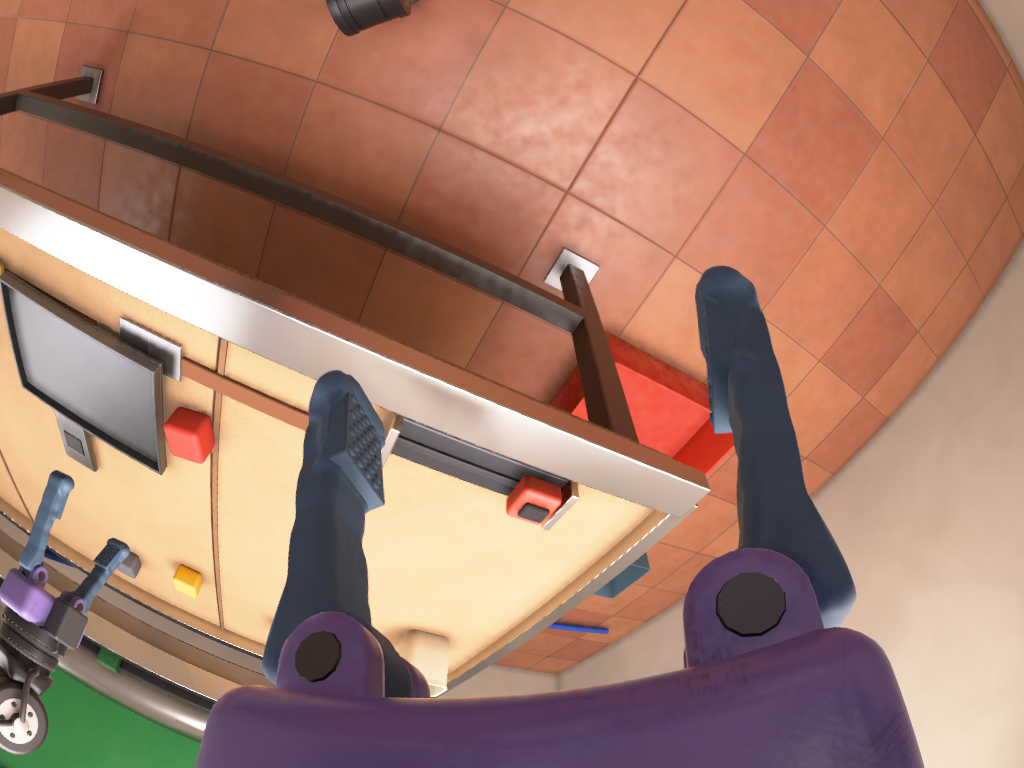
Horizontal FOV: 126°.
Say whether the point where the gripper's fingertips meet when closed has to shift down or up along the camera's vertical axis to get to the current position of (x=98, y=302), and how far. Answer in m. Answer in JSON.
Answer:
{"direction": "up", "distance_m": 0.090}

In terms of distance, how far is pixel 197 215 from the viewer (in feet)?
3.479

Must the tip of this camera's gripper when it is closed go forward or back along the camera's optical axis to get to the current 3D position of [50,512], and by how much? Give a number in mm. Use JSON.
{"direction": "forward", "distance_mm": 107}

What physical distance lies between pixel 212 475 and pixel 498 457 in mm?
415

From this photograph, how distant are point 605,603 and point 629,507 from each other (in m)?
1.932

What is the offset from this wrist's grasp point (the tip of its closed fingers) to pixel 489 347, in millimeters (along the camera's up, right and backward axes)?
(96, -68, -1186)

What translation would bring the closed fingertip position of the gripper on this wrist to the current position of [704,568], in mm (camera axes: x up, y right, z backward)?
(-33, 22, 80)

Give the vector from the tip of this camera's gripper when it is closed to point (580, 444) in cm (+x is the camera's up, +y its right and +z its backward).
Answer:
(-7.0, 6.6, -33.4)

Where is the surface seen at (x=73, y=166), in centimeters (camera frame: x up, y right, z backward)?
(70.7, -142.6, -90.6)

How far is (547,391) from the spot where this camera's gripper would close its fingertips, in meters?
1.279

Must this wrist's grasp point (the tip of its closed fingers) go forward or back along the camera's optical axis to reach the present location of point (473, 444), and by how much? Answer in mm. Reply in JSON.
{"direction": "forward", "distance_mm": 361}

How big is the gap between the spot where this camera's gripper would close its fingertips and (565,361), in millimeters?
1222

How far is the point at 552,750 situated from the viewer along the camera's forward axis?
3.3 centimetres

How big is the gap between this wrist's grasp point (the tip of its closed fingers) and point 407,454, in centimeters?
39.8

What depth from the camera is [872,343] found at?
1.282 metres

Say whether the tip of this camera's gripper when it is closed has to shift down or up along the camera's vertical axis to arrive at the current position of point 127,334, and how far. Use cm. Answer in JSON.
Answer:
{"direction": "up", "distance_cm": 5.1}

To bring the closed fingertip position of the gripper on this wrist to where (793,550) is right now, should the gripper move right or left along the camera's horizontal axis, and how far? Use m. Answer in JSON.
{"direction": "right", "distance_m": 0.036}

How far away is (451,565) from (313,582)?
0.628 meters

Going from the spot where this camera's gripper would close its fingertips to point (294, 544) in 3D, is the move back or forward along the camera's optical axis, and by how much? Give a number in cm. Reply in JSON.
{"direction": "back", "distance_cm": 4.9}

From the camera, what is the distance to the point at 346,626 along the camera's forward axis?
6.4 cm
